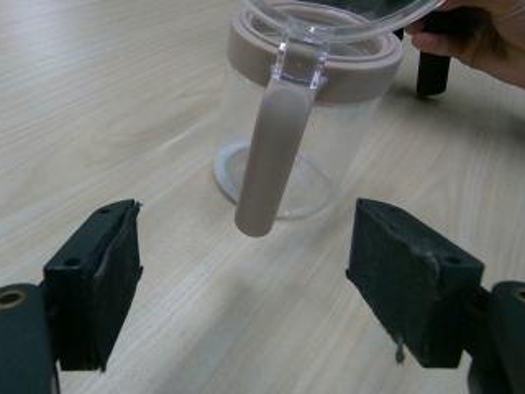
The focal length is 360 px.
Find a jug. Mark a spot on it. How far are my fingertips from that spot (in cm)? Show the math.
Where the fingertips would meet: at (250, 217), depth ≈ 11.2 cm
Jug: at (315, 53), depth ≈ 12.1 cm
Ahead = object depth - fingertip depth = 12.1 - 11.2 = 0.9 cm
Right of the fingertips ≈ 2.3 cm
Down from the fingertips ≈ -5.6 cm
Distance = sqrt(ahead^2 + right^2 + down^2) = sqrt(0.9^2 + 2.3^2 + (-5.6)^2) = 6.1 cm
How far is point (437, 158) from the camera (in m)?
0.264
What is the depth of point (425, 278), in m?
0.070
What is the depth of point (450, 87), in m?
0.354
